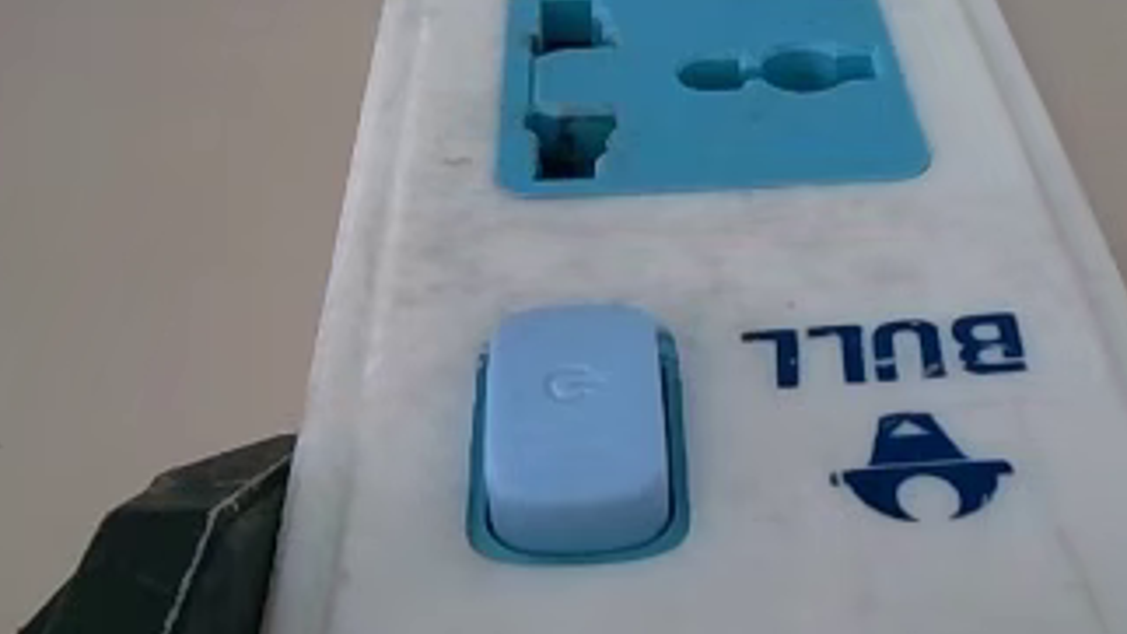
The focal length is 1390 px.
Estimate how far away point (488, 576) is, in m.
0.076
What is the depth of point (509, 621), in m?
0.074
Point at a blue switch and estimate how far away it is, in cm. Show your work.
Pixel: (575, 457)
Edge pixels: (481, 430), (670, 430)
Size in the image = 670 - 481 = 189 px
Physical size ≈ 1.1 cm
Depth = focal length × physical size / size in the image = 1390 × 1.1 / 189 = 8.1 cm
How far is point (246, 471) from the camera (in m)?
0.087
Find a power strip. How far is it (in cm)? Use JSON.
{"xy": [761, 548], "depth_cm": 7.7}
